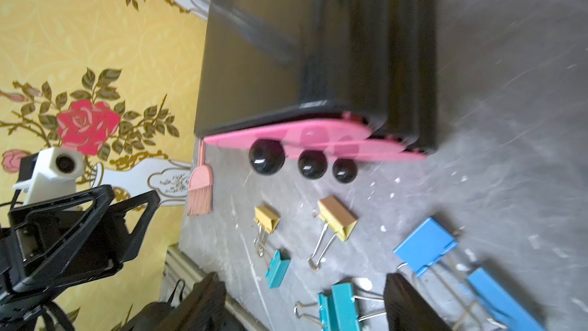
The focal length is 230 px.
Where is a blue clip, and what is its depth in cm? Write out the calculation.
Pixel: (430, 242)
Edge pixels: (407, 264), (444, 229)
Span in the image = √((444 - 407)² + (264 - 229)²) = 51 px
Actual span ≈ 4.8 cm
Depth = focal length · actual span / span in the image = 230 · 4.8 / 51 = 21.6 cm
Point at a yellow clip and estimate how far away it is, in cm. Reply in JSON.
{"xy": [335, 214], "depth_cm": 29.8}
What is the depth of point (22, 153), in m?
0.494
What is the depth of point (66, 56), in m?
0.537
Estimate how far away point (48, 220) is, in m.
0.218
